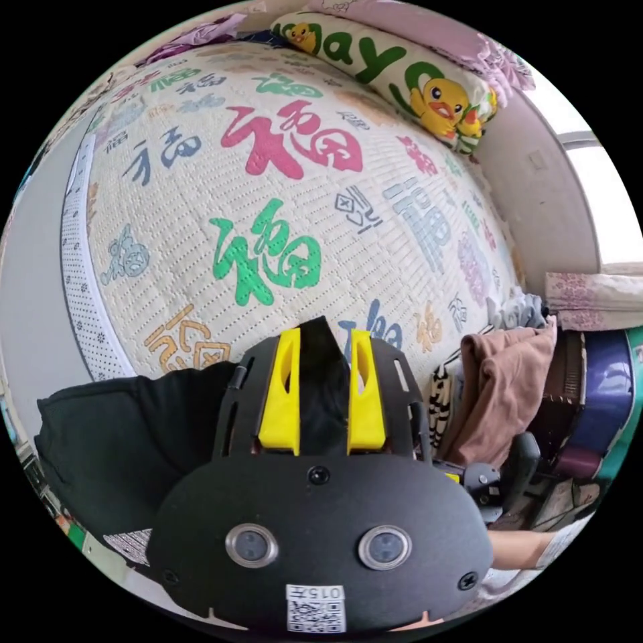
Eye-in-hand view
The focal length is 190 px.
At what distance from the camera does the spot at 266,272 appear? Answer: About 181mm.
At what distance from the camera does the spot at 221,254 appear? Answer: About 164mm.
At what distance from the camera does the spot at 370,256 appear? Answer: About 228mm.
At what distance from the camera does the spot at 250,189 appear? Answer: About 173mm.
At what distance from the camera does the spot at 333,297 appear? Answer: About 208mm.
